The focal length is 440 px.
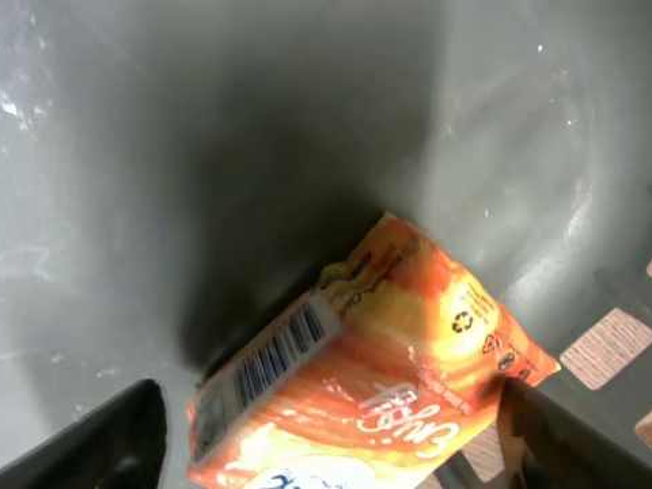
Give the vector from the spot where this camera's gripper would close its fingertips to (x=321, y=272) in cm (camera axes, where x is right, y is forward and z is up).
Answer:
(-0.2, 1.2, 2.7)

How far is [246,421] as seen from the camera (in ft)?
0.279

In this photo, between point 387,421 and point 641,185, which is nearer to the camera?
point 387,421

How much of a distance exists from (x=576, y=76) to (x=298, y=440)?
3.92 inches

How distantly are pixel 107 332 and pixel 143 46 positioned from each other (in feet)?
0.204

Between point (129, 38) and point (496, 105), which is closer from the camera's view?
point (129, 38)

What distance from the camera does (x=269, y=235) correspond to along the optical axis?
10.0 centimetres

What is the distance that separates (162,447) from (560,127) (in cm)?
11.7

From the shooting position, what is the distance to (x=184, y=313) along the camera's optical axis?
0.339 feet

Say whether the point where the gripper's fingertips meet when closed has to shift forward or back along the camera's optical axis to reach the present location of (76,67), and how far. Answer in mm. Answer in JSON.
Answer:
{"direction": "back", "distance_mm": 18}

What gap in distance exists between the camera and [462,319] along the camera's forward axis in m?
0.083

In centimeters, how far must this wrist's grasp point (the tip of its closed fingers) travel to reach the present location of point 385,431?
1.4

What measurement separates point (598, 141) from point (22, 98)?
124 millimetres

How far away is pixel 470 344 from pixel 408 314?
0.014m

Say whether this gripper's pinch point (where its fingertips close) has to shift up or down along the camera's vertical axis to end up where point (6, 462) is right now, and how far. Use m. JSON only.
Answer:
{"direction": "down", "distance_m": 0.020}

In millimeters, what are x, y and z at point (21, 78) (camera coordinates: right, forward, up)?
(-52, 76, 29)

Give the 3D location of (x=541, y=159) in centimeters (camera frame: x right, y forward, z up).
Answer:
(5.3, 10.7, 2.1)

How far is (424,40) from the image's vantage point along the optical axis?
0.088 metres

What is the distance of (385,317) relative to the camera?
82mm

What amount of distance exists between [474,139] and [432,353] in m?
0.050

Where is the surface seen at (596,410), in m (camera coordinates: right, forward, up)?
(0.067, 0.107, -0.041)

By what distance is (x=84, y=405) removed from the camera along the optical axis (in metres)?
0.108

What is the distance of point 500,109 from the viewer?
99 mm

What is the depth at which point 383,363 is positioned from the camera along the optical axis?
82 millimetres
